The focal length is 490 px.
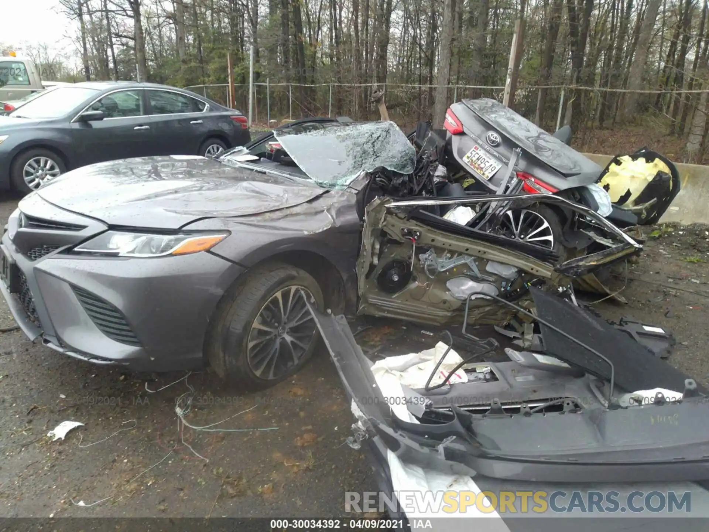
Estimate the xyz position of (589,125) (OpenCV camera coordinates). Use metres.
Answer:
(5.54, -3.30, 11.50)

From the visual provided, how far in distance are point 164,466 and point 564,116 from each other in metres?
10.2

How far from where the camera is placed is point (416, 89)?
13125 millimetres

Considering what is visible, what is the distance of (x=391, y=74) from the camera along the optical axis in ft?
58.5

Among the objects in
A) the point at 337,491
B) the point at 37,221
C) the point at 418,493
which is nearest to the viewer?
the point at 418,493

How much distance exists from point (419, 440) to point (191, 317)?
51.4 inches

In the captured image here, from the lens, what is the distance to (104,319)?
2365 mm

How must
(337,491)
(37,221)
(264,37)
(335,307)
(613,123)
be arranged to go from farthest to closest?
(264,37) > (613,123) > (335,307) > (37,221) > (337,491)

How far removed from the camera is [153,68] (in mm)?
25125

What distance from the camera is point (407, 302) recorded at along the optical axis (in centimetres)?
313

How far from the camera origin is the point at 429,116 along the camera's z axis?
43.7ft

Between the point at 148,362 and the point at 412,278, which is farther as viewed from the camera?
the point at 412,278

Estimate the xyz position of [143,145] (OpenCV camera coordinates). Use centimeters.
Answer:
(-300, -171, 696)

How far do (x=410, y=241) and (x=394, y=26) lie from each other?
17.5 metres

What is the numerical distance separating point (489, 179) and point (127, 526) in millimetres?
3315

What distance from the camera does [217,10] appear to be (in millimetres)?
20422

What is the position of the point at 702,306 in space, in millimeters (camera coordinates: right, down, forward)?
(3142, 365, 4410)

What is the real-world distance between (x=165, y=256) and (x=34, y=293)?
76 cm

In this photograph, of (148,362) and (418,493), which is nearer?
(418,493)

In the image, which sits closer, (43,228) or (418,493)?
(418,493)

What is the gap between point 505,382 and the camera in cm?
240

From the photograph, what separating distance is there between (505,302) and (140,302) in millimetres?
1827

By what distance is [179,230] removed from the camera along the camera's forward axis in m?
2.43
